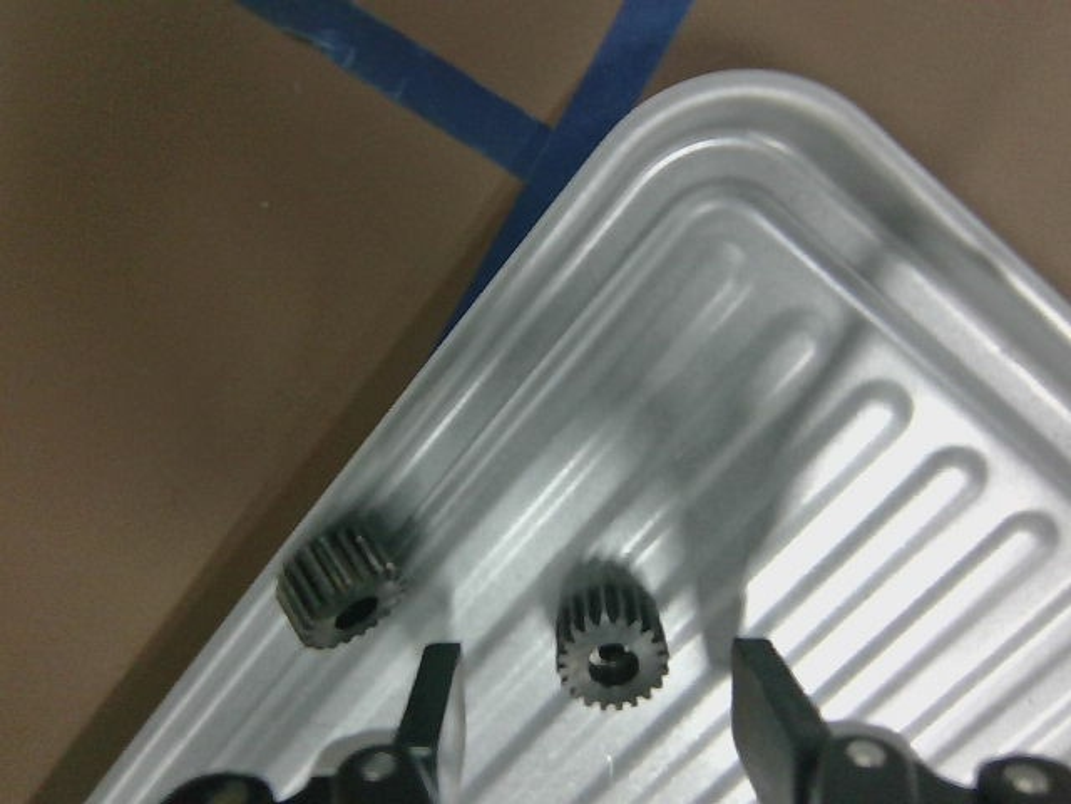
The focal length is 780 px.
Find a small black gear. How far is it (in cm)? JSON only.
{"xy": [340, 585], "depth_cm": 14.2}
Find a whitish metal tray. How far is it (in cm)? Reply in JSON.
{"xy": [760, 376], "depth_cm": 14.3}
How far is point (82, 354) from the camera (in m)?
0.149
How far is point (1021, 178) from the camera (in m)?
0.134
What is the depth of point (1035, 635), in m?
0.156
